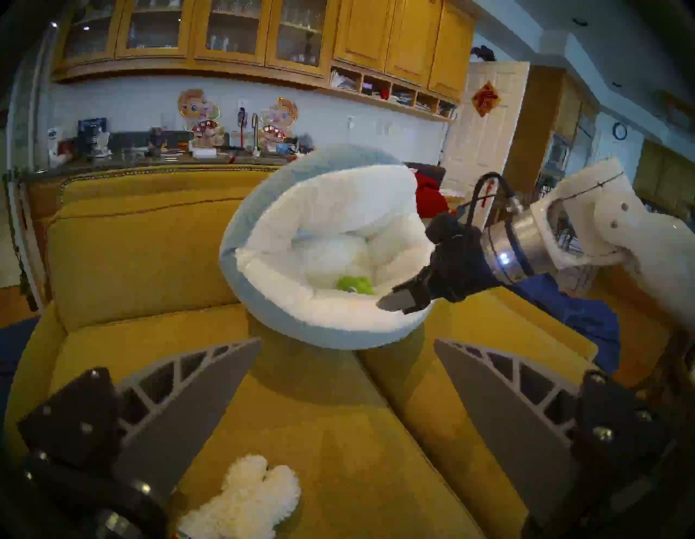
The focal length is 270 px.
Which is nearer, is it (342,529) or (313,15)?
(342,529)

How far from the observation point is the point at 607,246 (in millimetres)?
218

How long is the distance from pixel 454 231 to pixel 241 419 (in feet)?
1.283

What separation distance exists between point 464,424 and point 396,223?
46.7 cm

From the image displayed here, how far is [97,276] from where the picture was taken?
1.612 ft

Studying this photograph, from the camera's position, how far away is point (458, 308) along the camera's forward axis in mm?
706

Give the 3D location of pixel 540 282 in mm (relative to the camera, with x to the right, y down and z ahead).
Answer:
(1933, 138, 2446)

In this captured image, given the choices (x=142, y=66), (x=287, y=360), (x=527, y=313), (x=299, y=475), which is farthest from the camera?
(x=142, y=66)

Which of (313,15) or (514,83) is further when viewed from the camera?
(514,83)

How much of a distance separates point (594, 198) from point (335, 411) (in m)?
0.430

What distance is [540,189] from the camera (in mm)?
3056

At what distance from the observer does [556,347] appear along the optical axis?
0.624m

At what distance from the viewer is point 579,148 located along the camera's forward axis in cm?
322.4

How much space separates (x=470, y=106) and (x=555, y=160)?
160.3 centimetres

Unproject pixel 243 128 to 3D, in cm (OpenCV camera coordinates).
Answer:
(-73.6, -100.3, 178.3)

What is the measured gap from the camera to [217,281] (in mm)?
594

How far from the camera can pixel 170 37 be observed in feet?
3.769

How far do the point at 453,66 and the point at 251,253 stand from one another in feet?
8.501

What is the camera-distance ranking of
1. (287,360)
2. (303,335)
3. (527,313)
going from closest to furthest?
(303,335), (287,360), (527,313)

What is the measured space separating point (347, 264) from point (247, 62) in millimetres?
1538

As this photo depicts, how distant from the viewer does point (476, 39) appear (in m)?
2.185

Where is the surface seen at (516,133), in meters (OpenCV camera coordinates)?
(2.170, -1.732, 3.047)

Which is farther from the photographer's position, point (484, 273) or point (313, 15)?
point (313, 15)
